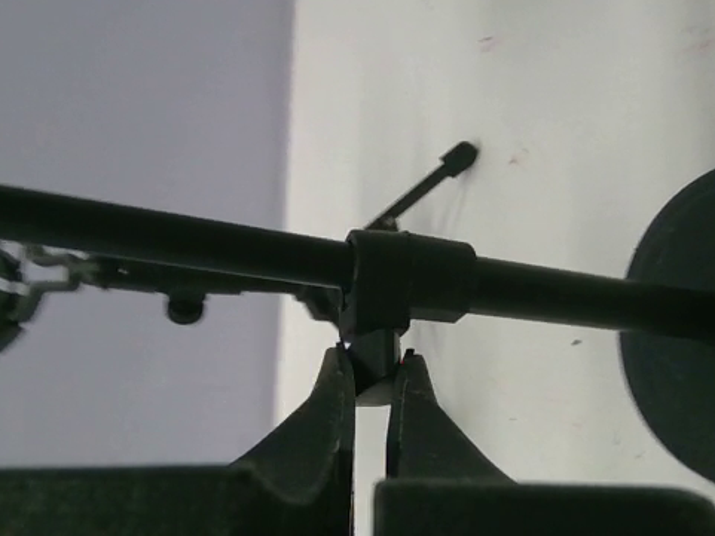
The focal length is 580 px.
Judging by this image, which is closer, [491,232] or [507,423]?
[507,423]

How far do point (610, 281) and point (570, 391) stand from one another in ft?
0.40

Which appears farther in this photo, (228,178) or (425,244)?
(228,178)

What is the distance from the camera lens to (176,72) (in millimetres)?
606

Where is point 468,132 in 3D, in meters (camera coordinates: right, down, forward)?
(0.070, -0.084, 0.363)

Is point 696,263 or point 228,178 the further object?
point 228,178

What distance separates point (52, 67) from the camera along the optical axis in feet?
1.82

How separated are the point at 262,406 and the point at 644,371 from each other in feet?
1.53

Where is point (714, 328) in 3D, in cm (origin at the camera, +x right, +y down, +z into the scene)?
(12.0, 2.0, 18.5)

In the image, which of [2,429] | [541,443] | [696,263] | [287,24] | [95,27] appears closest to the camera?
[696,263]

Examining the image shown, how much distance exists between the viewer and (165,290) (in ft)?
1.03

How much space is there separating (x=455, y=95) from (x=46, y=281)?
26.1 cm

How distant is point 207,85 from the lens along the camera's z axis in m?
0.62

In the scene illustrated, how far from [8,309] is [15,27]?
355 mm

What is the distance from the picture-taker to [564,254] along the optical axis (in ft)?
0.94

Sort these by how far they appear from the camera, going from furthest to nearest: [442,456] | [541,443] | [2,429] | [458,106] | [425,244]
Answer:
[2,429]
[458,106]
[541,443]
[425,244]
[442,456]

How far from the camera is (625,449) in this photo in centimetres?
24.4

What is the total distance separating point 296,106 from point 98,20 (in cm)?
19.6

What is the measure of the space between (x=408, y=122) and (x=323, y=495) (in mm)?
392

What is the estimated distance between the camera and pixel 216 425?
0.60 m

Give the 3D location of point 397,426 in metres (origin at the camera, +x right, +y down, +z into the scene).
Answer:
(0.007, 0.026, 0.096)

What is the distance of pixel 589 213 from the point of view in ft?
0.90

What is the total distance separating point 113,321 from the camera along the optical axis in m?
0.56
